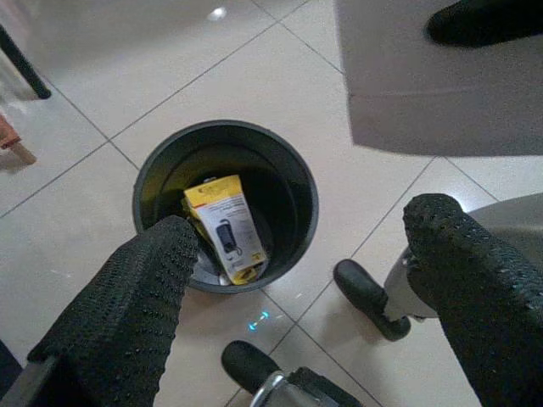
Input: 40 in — is the yellow packet near 225,227 closer than that to the camera? (yes/no)
Output: Yes
Input: Tell me the distance from the viewpoint to point 311,41. Use inches.
Output: Approximately 33.4 in
Input: What's the depth to point 112,318, in inches?
Output: Approximately 2.4 in
